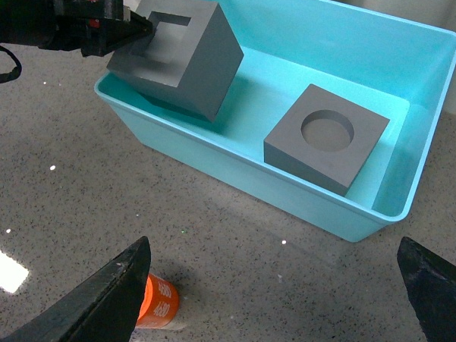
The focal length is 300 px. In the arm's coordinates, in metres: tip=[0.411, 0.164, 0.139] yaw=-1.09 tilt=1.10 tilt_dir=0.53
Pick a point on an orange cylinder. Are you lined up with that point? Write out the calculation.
Orange cylinder: pixel (159, 308)
Going straight down, the gripper lands at: (268, 327)
Offset right in the image ≈ -0.090 m
Offset up in the image ≈ 0.007 m
Image right, in the arm's axes = (cos(yaw), sin(yaw)) = (cos(-1.09), sin(-1.09)) = (0.462, -0.887)
Image up, in the arm's axes = (-sin(yaw), cos(yaw)) = (0.887, 0.462)
Move = offset right · image right + offset up · image up = -0.090 · (0.462, -0.887) + 0.007 · (0.887, 0.462) = (-0.035, 0.083) m
Target = tip + move = (0.411, 0.164) + (-0.035, 0.083) = (0.376, 0.247) m
Length of the move = √((-0.035)² + 0.083²) = 0.090 m
Lined up (within 0.02 m)? 0.090 ≥ 0.02, so no
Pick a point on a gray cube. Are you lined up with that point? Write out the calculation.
Gray cube: pixel (322, 141)
Going straight down, the gripper lands at: (268, 327)
Offset right in the image ≈ 0.059 m
Offset up in the image ≈ 0.158 m
Image right, in the arm's axes = (cos(yaw), sin(yaw)) = (cos(-1.09), sin(-1.09)) = (0.462, -0.887)
Image up, in the arm's axes = (-sin(yaw), cos(yaw)) = (0.887, 0.462)
Move = offset right · image right + offset up · image up = 0.059 · (0.462, -0.887) + 0.158 · (0.887, 0.462) = (0.167, 0.021) m
Target = tip + move = (0.411, 0.164) + (0.167, 0.021) = (0.578, 0.185) m
Length of the move = √(0.167² + 0.021²) = 0.168 m
Lined up (within 0.02 m)? 0.168 ≥ 0.02, so no
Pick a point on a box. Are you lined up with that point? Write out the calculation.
Box: pixel (300, 40)
Going straight down, the gripper lands at: (268, 327)
Offset right in the image ≈ 0.056 m
Offset up in the image ≈ 0.347 m
Image right, in the arm's axes = (cos(yaw), sin(yaw)) = (cos(-1.09), sin(-1.09)) = (0.462, -0.887)
Image up, in the arm's axes = (-sin(yaw), cos(yaw)) = (0.887, 0.462)
Move = offset right · image right + offset up · image up = 0.056 · (0.462, -0.887) + 0.347 · (0.887, 0.462) = (0.334, 0.111) m
Target = tip + move = (0.411, 0.164) + (0.334, 0.111) = (0.745, 0.275) m
Length of the move = √(0.334² + 0.111²) = 0.352 m
Lined up (within 0.02 m)? 0.352 ≥ 0.02, so no
